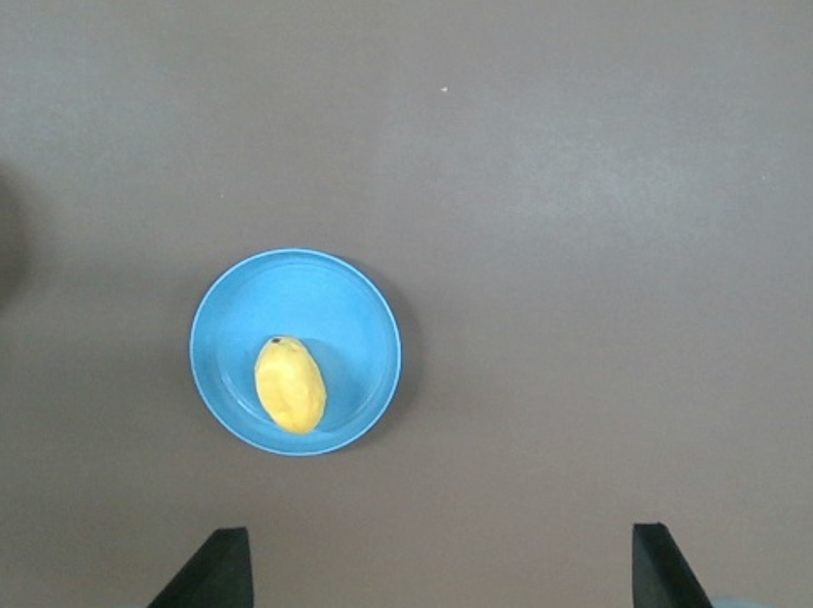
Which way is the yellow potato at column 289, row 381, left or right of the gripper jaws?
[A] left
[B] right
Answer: [A]
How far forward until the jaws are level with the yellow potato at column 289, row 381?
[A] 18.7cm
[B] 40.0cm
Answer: [B]
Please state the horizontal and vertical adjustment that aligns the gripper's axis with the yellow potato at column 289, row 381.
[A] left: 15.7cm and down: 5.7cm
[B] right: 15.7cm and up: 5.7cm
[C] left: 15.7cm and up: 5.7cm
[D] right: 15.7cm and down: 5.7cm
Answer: [A]
